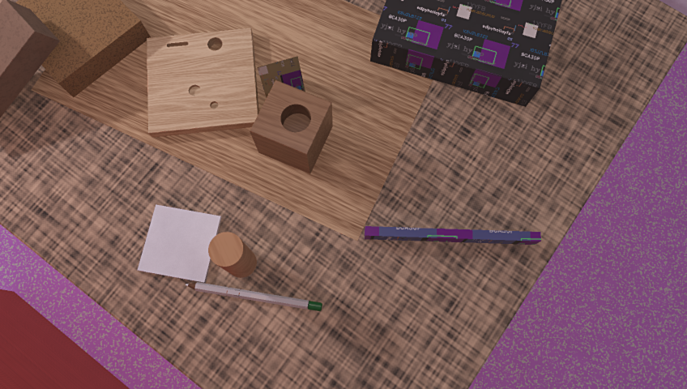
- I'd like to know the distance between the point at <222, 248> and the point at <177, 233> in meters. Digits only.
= 0.10
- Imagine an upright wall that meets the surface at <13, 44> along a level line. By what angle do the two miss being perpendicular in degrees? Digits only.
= 20
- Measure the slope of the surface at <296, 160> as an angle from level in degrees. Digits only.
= 90
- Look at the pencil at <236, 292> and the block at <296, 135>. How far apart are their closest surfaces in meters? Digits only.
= 0.13
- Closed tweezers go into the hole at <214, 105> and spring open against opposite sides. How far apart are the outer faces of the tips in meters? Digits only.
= 0.01
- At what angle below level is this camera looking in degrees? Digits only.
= 74
